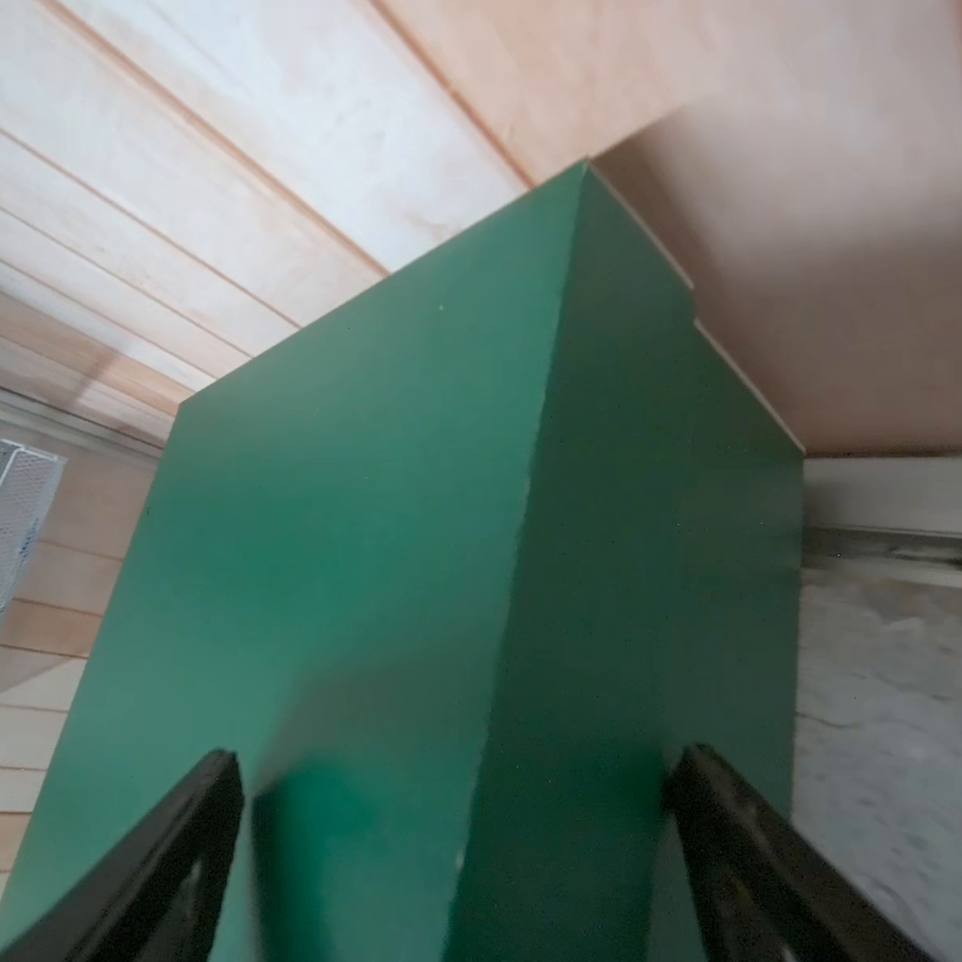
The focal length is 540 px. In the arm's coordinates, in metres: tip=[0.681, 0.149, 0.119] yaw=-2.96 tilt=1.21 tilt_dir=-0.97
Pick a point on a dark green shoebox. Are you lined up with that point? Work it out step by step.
Dark green shoebox: pixel (390, 543)
Going straight down, the gripper lands at: (467, 782)
Error right in the image ≈ 0.004 m
Error up in the image ≈ 0.034 m
Image right, in the arm's axes = (cos(yaw), sin(yaw)) = (cos(-2.96), sin(-2.96)) = (-0.984, -0.181)
Image up, in the arm's axes = (-sin(yaw), cos(yaw)) = (0.181, -0.984)
Move = error right × image right + error up × image up = 0.004 × (-0.984, -0.181) + 0.034 × (0.181, -0.984) = (0.002, -0.034) m
Target = tip + move = (0.681, 0.149) + (0.002, -0.034) = (0.683, 0.115) m
Distance to move = √(0.002² + (-0.034)²) = 0.034 m
Lined up (within 0.02 m)? 0.034 ≥ 0.02, so no
